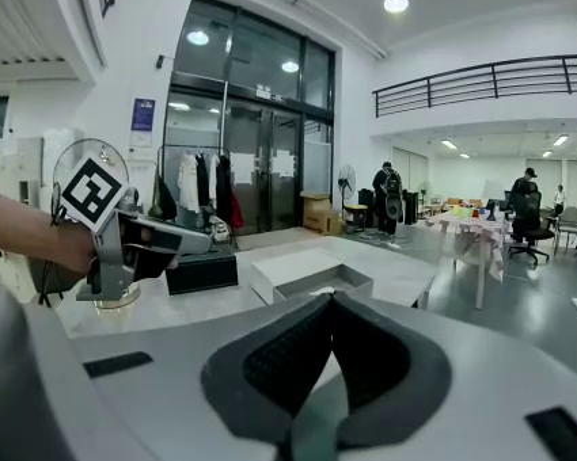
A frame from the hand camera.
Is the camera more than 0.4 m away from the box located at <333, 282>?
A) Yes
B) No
A
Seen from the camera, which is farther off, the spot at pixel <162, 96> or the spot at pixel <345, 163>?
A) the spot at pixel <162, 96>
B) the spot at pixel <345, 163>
B
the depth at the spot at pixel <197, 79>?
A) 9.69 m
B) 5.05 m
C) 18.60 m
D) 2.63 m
D
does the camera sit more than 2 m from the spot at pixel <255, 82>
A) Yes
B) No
A
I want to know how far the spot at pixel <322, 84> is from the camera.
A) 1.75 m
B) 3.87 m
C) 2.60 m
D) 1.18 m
B
